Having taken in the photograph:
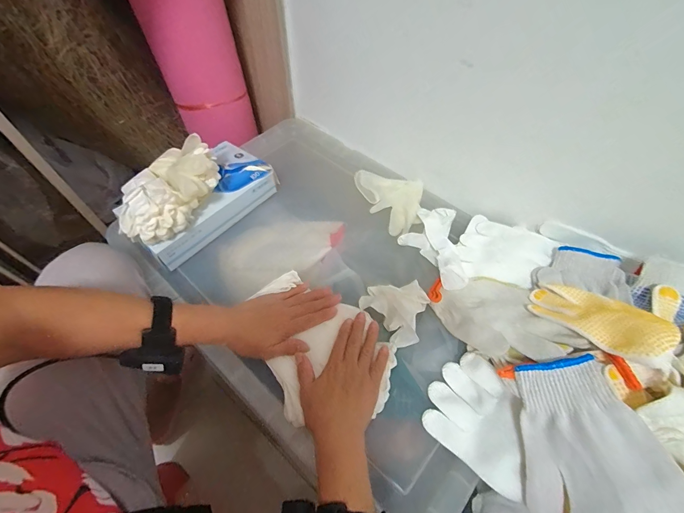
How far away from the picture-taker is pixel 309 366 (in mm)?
434

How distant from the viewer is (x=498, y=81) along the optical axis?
765mm

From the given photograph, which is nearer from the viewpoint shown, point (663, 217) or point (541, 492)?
point (541, 492)

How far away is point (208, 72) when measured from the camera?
2.292 feet

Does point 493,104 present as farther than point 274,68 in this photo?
Yes

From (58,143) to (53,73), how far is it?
22.5cm

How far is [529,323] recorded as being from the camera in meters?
0.423

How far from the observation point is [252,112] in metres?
0.798

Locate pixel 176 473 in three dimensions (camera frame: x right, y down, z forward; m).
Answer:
(-0.357, 0.467, 0.700)

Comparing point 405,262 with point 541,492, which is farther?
point 405,262

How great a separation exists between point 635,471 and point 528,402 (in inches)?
3.72

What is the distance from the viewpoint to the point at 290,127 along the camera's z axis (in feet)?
2.478

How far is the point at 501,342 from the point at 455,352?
0.257 ft

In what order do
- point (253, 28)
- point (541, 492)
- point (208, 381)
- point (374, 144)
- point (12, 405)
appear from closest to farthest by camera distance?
point (541, 492), point (12, 405), point (253, 28), point (208, 381), point (374, 144)

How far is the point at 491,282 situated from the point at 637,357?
0.197 meters

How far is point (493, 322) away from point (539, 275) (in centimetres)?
12.4

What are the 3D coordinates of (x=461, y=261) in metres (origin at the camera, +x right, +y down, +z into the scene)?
(0.200, 0.008, 0.542)

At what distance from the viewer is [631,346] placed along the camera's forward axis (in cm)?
33.5

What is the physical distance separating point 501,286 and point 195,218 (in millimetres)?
496

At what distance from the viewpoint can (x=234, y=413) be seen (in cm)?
77.6

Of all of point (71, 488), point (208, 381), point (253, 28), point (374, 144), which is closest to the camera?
point (71, 488)

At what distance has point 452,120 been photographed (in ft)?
2.820

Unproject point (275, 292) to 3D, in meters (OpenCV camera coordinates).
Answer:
(-0.102, 0.056, 0.499)
